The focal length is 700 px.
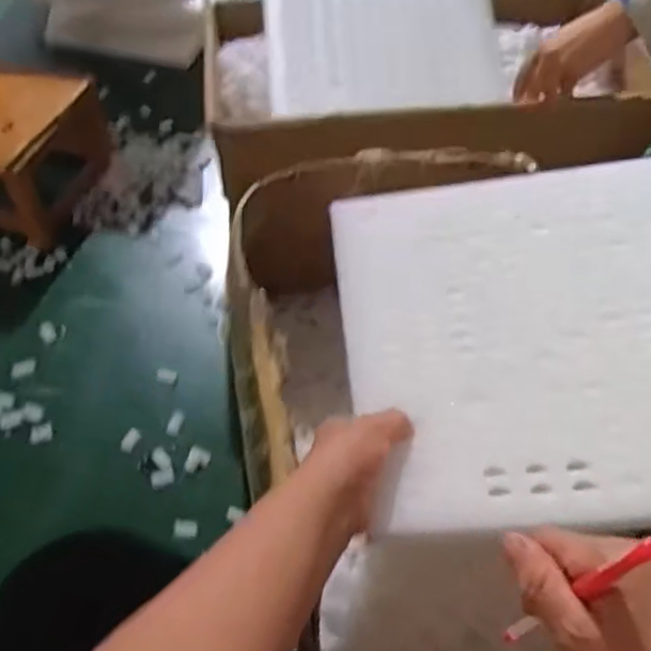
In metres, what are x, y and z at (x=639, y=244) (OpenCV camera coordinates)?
(0.267, -0.071, 0.612)

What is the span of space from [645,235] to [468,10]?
1.896 ft

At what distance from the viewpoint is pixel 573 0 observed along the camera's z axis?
1159 mm

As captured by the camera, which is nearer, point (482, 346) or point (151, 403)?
point (482, 346)

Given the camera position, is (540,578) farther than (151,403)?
No

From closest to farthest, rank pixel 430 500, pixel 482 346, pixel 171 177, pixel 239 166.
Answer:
pixel 430 500 < pixel 482 346 < pixel 239 166 < pixel 171 177

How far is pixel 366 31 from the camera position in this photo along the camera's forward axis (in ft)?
3.378

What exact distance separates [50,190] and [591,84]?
87.7 cm

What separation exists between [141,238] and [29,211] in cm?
18.5

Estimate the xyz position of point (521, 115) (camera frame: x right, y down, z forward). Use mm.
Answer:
(270, -292, 975)

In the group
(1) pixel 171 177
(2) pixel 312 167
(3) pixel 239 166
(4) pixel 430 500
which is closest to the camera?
(4) pixel 430 500

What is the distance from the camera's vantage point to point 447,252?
63.0 centimetres

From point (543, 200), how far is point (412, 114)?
13.16 inches

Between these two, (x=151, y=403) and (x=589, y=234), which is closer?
(x=589, y=234)

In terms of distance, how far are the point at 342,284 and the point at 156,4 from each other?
0.971m

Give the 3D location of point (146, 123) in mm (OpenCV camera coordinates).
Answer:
(-351, -398, 1342)

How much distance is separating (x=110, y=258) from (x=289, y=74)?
1.402 feet

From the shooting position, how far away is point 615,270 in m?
0.604

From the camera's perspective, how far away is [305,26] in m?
1.018

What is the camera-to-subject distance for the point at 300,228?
736 millimetres

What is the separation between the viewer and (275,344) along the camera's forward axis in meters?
0.605

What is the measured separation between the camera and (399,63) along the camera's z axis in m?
1.013

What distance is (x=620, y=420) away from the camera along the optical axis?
544 mm
